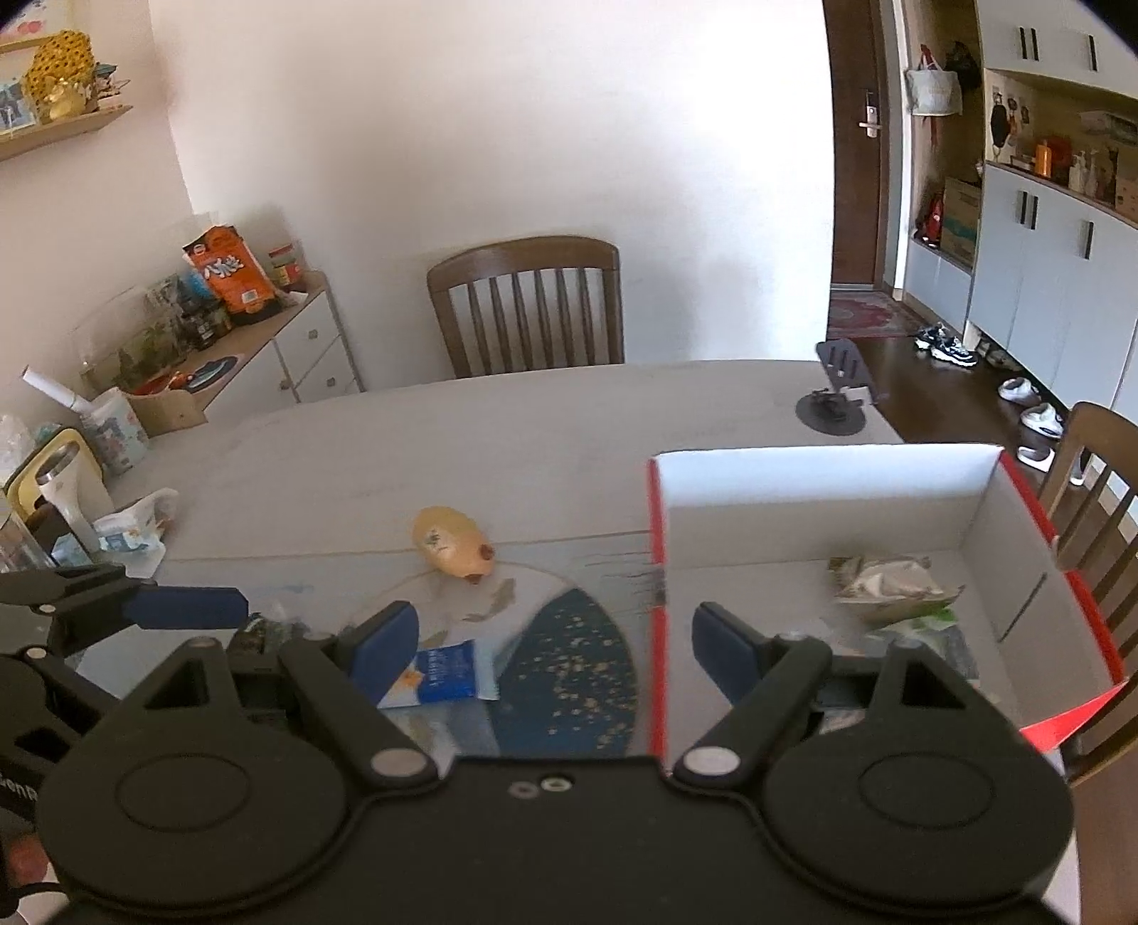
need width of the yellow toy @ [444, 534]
Roughly 48 millimeters.
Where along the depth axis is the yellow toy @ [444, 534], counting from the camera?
Its depth is about 405 millimeters.
